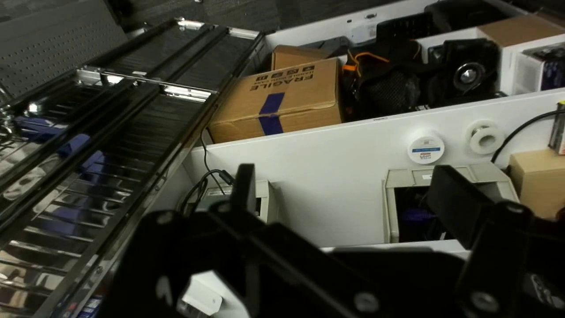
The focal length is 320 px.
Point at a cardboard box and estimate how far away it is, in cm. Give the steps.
Pixel: (259, 108)
Edge pixels: (218, 110), (337, 90)
Size in pixels = sqrt((337 - 218)^2 + (110 - 90)^2) = 121 px
Physical size: about 32.7 cm
Depth = focal length * physical size / size in pixels = 320 * 32.7 / 121 = 86.5 cm
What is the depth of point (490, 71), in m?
0.757
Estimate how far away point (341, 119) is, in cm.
75.4
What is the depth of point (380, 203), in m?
0.750
